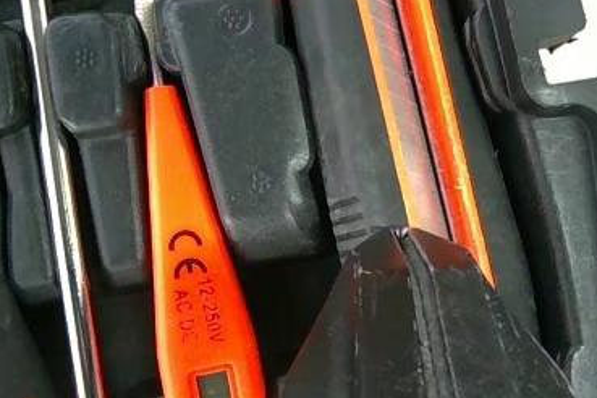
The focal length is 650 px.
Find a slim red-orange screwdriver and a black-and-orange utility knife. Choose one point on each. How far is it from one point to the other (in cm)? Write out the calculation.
Slim red-orange screwdriver: at (201, 364), depth ≈ 10.9 cm
Black-and-orange utility knife: at (374, 71), depth ≈ 11.0 cm
Gap across the image ≈ 5.8 cm
Depth gap = 11.0 - 10.9 = 0.1 cm
Distance = √(gap across the image² + depth gap²) = √(5.8² + 0.1²) = 5.8 cm
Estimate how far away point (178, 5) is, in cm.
11.1
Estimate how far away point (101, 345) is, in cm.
11.4
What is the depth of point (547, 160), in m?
0.110
